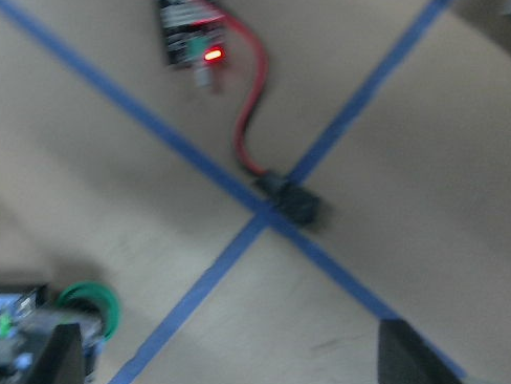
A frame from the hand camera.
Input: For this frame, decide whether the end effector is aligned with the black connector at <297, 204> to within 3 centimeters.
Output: No
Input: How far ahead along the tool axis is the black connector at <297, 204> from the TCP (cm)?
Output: ~11.6 centimeters
